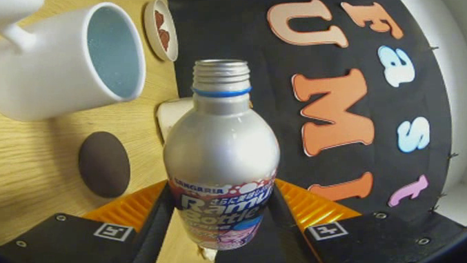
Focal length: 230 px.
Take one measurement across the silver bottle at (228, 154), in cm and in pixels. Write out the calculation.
Actual size ≈ 5.9 cm
Edges: (166, 142), (277, 165)
Apparent size = sqrt((277 - 166)^2 + (165 - 142)^2) = 113 px
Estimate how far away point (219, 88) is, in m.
0.102
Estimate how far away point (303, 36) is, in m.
0.657
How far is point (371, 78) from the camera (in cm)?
62.2
